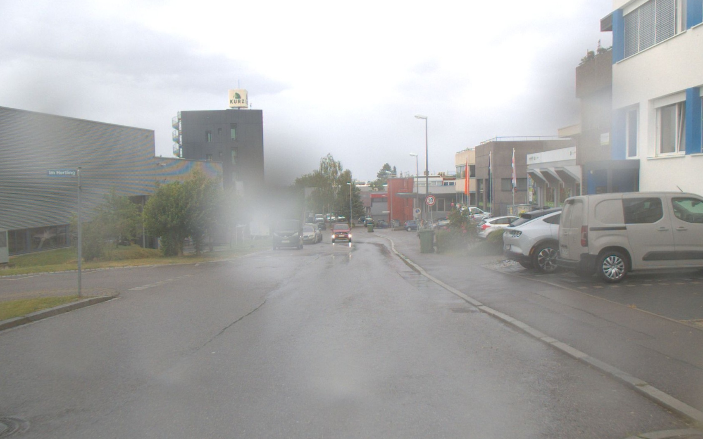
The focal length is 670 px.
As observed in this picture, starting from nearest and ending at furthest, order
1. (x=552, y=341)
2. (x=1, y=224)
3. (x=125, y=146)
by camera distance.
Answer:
(x=552, y=341)
(x=1, y=224)
(x=125, y=146)

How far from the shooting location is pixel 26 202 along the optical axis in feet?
130

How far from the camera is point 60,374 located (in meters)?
6.80

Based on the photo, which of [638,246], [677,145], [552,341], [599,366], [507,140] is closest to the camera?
[599,366]

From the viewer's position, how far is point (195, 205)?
30.0 meters

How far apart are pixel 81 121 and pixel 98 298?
117 feet

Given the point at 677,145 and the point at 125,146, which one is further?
the point at 125,146

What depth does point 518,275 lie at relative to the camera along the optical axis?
16.6m

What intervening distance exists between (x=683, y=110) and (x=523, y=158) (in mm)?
48039

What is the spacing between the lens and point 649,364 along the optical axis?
22.6ft

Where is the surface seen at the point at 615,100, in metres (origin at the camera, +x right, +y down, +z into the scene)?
(9.17, -3.92, 23.27)

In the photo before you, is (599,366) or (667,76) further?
(667,76)

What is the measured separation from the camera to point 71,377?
21.9 ft

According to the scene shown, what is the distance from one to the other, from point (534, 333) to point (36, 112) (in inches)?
1538

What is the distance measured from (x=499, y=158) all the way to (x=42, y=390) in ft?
209

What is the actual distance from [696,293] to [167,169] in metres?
51.8

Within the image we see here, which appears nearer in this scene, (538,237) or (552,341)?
(552,341)

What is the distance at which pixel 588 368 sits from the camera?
23.3 feet

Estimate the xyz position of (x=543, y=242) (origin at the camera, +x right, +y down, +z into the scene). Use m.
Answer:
(4.88, 0.56, 16.98)

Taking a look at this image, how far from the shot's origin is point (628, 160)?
2119 cm

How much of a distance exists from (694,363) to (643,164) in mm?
15734

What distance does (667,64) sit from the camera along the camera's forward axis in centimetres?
1941

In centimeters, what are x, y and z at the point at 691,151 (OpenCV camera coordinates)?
(919, -176, 1814)
